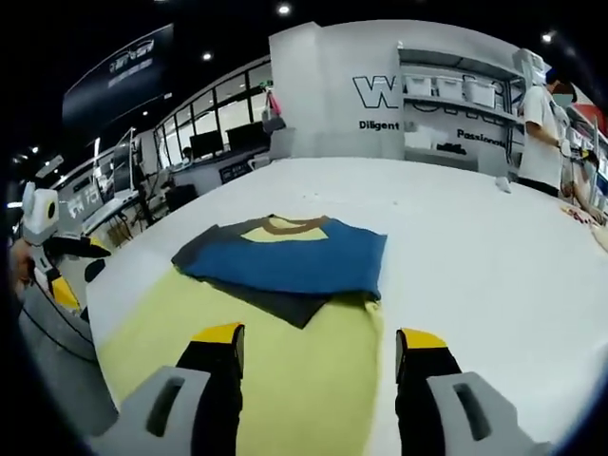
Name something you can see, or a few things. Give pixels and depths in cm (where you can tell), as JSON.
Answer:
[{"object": "template", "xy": [304, 366], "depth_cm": 15.7}, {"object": "garment", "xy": [285, 261], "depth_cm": 28.7}, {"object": "person", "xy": [543, 119]}]

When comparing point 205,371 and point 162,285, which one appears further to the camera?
point 162,285

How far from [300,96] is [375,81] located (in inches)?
39.83

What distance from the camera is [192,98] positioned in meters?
3.299

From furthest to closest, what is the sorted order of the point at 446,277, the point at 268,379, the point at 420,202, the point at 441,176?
the point at 441,176, the point at 420,202, the point at 446,277, the point at 268,379

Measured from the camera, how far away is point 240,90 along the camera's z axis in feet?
9.855

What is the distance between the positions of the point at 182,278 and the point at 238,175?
7.326 feet

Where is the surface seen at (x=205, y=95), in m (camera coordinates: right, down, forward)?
(-2.560, -3.319, 3.229)

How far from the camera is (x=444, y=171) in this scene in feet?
2.305

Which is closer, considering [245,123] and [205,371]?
[205,371]

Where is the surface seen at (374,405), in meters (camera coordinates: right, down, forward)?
(0.048, 0.136, 0.116)

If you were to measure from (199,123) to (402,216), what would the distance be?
528.7 centimetres

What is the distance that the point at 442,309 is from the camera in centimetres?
18.6

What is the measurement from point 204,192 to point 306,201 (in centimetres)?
221.8

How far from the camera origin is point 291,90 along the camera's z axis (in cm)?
215.4

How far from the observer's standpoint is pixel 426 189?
512 millimetres

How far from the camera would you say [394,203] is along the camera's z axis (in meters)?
0.439

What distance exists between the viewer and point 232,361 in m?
0.072
